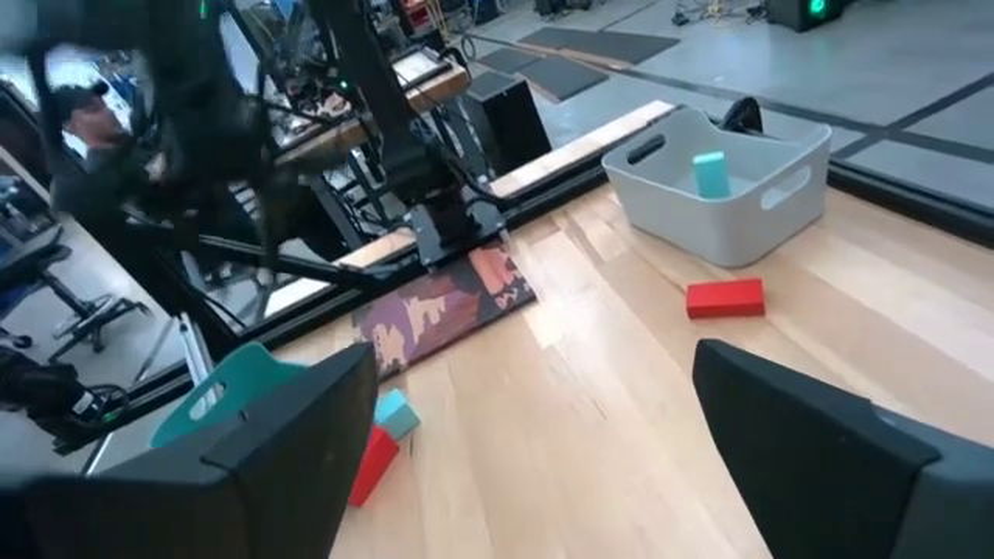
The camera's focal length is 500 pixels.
Operator: Tell me the along-axis distance from the gripper's tips to the cyan block seen at (x=398, y=415). In m, please. No need to be exact. Reply in plain English.
Robot: The forward offset of the cyan block seen at (x=398, y=415) from the gripper's fingertips along the gripper's pointing direction is 0.29 meters.
Operator: If the gripper were to line up with the cyan block seen at (x=398, y=415), would it shift left or right? Reply in plain English.
Robot: To grasp the cyan block seen at (x=398, y=415), the jaws have to slide left.
Operator: What vertical correction in the tool frame aligns the tool tip with the cyan block seen at (x=398, y=415) (m)? No need to be exact. Reply in plain English.
Robot: In the wrist camera image, the vertical offset of the cyan block seen at (x=398, y=415) from the gripper's pointing line is 0.23 meters down.
